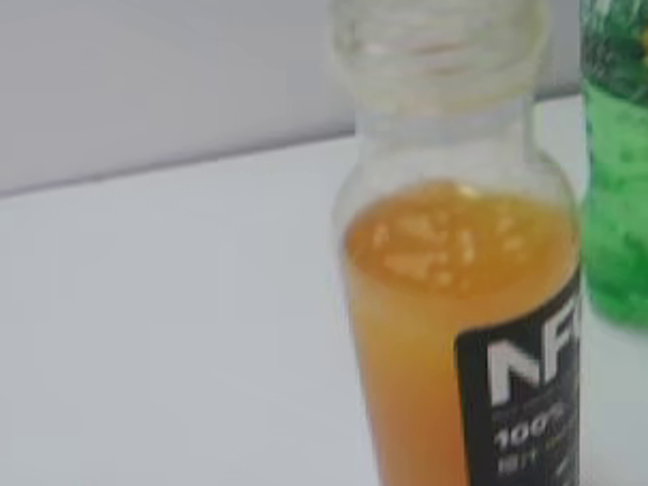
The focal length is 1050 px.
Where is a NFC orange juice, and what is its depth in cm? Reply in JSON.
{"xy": [463, 275], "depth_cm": 21.2}
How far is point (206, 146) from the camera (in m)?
0.492
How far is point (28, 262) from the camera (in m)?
0.422
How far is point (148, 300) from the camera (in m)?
0.401
